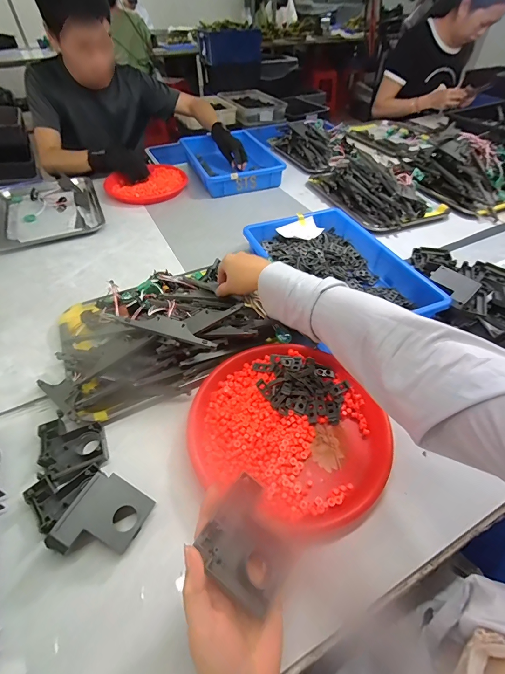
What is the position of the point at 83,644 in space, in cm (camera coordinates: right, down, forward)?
(-15.9, 29.0, 29.5)

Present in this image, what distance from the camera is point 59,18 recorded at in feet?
2.753

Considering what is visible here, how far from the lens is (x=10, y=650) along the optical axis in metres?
0.288

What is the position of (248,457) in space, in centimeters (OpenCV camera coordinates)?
(-0.5, 15.0, 38.9)

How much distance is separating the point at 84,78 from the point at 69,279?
76.5 centimetres

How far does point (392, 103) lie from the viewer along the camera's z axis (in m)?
1.495

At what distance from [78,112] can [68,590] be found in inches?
53.14

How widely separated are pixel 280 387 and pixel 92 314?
13.92 inches

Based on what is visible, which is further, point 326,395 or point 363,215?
point 363,215

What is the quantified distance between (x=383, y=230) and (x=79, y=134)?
3.621 ft

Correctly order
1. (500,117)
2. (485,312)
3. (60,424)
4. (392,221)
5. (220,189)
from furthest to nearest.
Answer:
(500,117), (220,189), (392,221), (485,312), (60,424)

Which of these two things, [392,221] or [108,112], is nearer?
[392,221]

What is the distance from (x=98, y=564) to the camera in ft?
1.100

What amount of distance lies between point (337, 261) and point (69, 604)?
2.170ft

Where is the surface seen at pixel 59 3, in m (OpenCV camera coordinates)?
(-0.503, -0.869, 0.819)

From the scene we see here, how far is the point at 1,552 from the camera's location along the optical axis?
1.114ft

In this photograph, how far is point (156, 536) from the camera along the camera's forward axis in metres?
0.353

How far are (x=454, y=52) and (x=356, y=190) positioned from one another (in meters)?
1.193

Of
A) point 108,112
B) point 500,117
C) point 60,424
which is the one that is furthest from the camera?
point 500,117

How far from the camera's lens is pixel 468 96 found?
1.332 meters

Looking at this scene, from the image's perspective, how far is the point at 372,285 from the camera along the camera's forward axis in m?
0.638

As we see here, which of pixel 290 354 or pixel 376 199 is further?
pixel 376 199

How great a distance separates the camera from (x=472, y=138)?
859 mm
